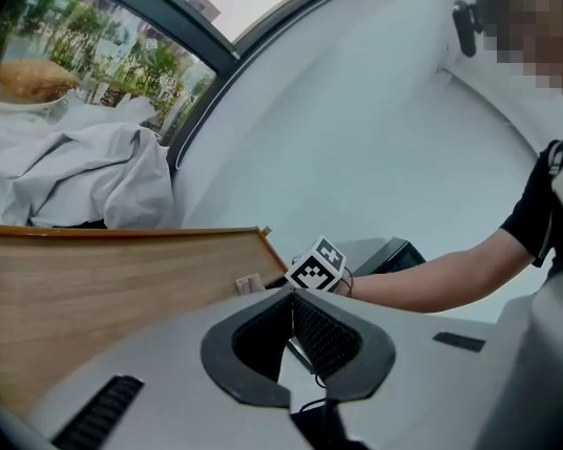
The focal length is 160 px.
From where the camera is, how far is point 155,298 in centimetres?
19.6

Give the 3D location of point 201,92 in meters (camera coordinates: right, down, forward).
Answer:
(-0.333, -0.527, 0.480)

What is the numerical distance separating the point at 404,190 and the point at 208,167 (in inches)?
50.72

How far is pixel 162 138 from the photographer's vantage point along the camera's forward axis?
1.981ft

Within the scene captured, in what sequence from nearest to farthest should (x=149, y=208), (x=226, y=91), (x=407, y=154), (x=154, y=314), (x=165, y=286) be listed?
(x=154, y=314)
(x=165, y=286)
(x=149, y=208)
(x=226, y=91)
(x=407, y=154)

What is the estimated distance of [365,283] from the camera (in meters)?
0.247

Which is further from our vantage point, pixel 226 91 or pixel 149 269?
pixel 226 91

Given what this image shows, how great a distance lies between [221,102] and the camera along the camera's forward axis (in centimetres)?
45.2

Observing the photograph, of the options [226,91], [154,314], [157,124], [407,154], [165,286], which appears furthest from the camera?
[407,154]

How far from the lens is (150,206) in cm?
35.7

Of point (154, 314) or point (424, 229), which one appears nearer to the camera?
point (154, 314)

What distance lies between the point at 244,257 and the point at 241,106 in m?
0.461

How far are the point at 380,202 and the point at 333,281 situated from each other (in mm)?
1117

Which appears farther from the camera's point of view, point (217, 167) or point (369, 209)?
point (369, 209)

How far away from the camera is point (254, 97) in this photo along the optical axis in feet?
1.304

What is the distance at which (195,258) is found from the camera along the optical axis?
0.300 meters

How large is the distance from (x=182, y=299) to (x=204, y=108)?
60.4 cm

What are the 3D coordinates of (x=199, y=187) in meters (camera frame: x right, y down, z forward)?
(-0.277, -0.123, 0.490)

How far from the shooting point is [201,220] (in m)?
0.573

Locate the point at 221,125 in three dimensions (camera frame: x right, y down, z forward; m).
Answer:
(-0.205, -0.329, 0.453)

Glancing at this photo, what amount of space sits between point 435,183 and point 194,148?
1.547 m

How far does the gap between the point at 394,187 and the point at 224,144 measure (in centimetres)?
119.2

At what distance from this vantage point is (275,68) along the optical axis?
0.362m
